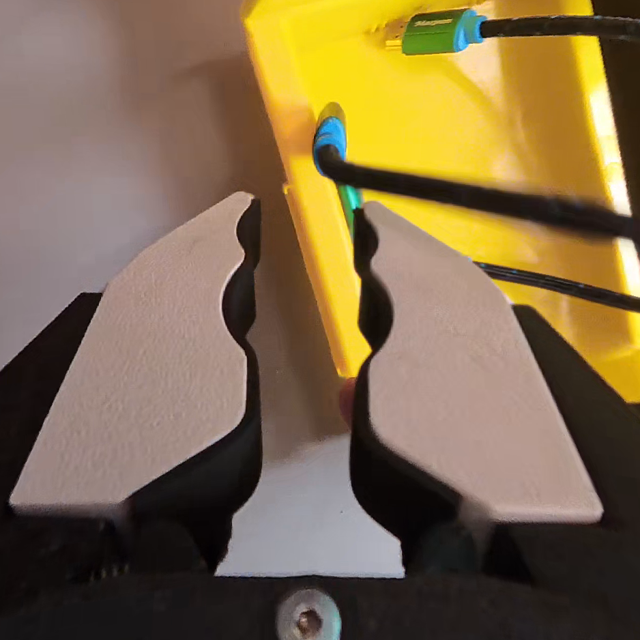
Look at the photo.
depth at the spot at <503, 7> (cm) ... 23
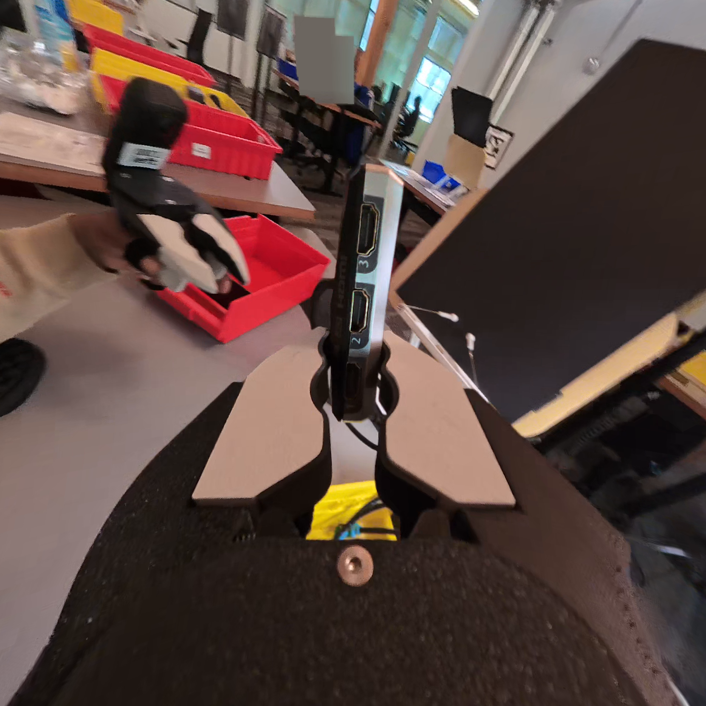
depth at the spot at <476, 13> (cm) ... 411
